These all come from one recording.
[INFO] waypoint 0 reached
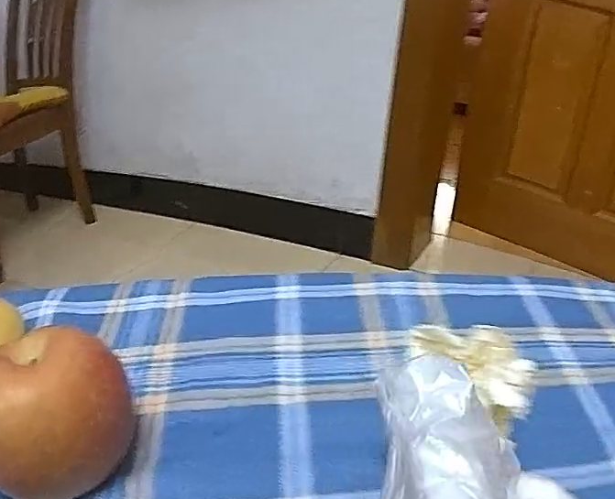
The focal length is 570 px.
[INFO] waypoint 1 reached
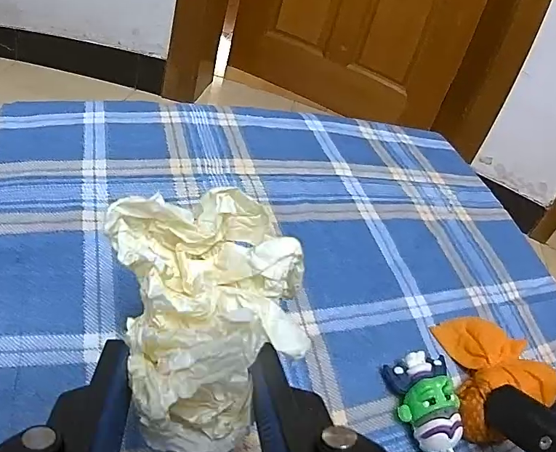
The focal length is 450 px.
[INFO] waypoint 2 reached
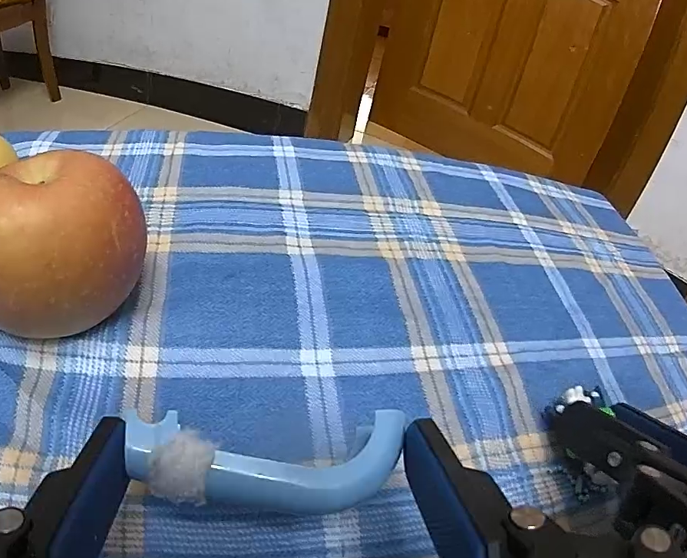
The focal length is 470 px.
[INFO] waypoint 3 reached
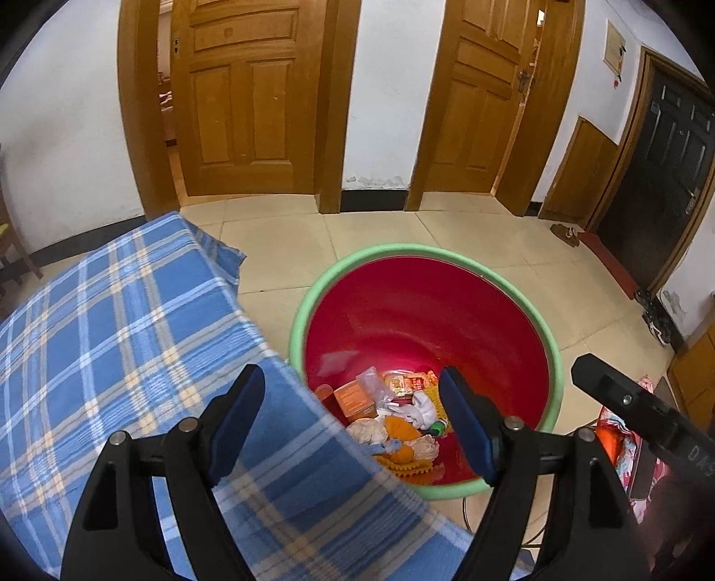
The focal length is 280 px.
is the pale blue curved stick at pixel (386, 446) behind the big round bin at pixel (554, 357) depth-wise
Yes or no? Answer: yes
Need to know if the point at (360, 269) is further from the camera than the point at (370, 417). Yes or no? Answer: no
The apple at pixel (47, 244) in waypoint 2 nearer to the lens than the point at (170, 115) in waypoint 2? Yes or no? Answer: yes
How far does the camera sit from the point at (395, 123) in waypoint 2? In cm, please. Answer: It's roughly 162.6 centimetres from the lens.
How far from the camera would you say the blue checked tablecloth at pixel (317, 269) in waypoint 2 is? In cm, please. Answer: Its depth is about 21.5 centimetres.
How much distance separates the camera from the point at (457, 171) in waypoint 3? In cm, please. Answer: Estimated at 158.1 centimetres.
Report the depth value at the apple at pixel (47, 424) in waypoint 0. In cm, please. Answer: Estimated at 18.0 centimetres.
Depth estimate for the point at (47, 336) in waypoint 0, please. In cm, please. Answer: Roughly 20.7 centimetres.
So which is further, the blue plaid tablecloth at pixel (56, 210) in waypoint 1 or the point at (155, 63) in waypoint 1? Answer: The farther one is the point at (155, 63) in waypoint 1.
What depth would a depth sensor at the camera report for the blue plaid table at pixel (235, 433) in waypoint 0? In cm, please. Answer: Close to 23.8 centimetres.
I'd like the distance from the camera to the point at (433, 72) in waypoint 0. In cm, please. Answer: About 125.3 centimetres.
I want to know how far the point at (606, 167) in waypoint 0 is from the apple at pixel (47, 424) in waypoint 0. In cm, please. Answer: It's about 152.5 centimetres.
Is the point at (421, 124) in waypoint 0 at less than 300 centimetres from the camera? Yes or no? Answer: yes
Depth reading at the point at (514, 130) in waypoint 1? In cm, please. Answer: Close to 120.8 centimetres.
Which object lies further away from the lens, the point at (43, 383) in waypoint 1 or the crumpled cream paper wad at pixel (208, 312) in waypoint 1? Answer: The point at (43, 383) in waypoint 1 sits farther back.
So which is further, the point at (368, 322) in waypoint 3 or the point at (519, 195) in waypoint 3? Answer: Probably the point at (519, 195) in waypoint 3.
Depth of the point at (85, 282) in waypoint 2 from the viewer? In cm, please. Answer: It's about 13.4 centimetres away.
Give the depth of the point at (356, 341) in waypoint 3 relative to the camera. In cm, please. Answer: Around 36.7 centimetres.
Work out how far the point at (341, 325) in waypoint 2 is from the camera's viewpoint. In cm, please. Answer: Roughly 19.4 centimetres from the viewpoint.
